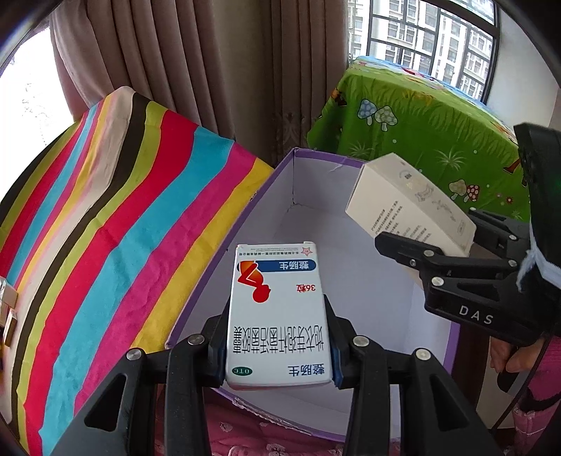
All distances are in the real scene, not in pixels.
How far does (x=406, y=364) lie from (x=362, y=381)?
0.99 inches

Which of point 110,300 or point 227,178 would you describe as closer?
point 110,300

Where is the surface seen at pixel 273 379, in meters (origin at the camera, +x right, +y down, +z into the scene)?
(-0.002, 0.054, 0.070)

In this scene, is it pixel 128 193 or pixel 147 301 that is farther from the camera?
pixel 128 193

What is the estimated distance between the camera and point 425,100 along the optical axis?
0.333m

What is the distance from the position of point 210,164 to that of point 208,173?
0.016 m

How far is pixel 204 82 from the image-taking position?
447 mm

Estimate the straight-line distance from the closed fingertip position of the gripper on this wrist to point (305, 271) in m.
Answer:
0.036

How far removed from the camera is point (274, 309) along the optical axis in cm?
9.0

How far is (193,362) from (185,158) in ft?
0.907

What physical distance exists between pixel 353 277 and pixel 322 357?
0.226 m

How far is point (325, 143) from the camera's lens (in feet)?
1.735

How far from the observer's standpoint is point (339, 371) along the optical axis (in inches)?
2.65

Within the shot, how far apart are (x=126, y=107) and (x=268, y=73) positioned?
613 mm

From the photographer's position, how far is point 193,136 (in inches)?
11.12

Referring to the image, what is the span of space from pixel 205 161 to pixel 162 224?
107mm

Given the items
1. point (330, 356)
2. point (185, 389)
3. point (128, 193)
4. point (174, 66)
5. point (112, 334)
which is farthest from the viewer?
point (174, 66)

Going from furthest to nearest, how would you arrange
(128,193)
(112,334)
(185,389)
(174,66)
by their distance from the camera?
1. (174,66)
2. (128,193)
3. (112,334)
4. (185,389)

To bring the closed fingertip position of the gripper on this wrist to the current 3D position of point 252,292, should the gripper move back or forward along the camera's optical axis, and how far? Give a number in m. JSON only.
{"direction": "back", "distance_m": 0.034}

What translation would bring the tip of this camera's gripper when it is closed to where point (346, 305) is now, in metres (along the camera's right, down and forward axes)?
(0.090, 0.052, 0.133)

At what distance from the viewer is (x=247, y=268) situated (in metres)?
0.104

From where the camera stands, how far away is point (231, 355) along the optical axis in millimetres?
76

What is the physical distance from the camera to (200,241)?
0.215m

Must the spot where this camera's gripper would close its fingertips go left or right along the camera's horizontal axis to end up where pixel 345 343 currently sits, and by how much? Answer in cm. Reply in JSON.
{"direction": "right", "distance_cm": 2.7}

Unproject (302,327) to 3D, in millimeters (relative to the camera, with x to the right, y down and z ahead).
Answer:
(10, 37, 85)

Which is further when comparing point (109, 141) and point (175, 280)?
point (109, 141)

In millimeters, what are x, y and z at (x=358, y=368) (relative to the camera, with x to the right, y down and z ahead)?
(30, 49, 67)
